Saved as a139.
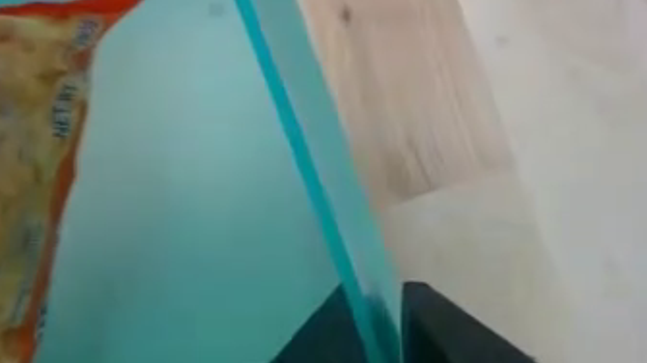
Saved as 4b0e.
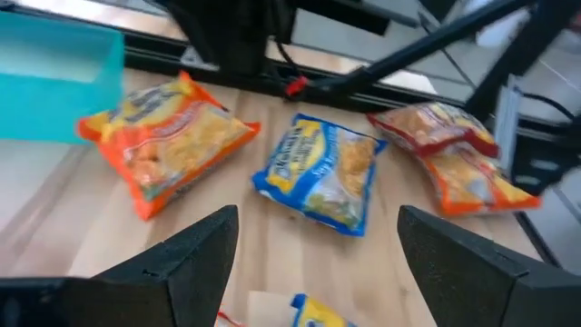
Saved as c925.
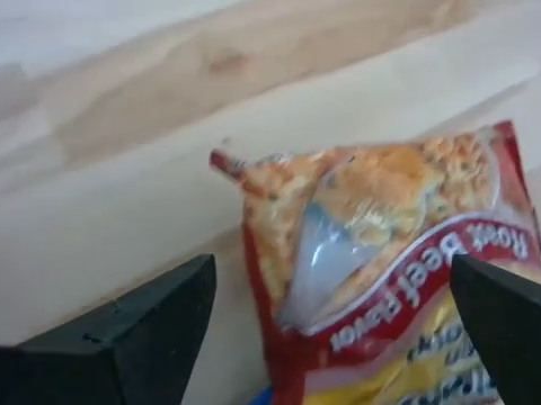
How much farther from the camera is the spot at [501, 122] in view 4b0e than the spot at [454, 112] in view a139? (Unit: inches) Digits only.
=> 9.4
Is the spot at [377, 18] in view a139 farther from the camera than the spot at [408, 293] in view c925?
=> yes
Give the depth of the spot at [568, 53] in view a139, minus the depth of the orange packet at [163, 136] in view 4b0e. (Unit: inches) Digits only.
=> -4.6
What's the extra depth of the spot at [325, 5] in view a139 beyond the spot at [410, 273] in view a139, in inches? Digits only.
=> 1.9
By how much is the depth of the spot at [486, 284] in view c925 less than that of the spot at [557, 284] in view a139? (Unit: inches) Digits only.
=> 2.0
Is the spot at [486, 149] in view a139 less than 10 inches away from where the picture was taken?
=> yes
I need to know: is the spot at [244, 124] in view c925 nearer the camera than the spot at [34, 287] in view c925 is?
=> no
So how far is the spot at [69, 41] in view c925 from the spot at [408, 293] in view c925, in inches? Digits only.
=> 5.8
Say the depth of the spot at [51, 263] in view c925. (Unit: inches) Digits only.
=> 5.1
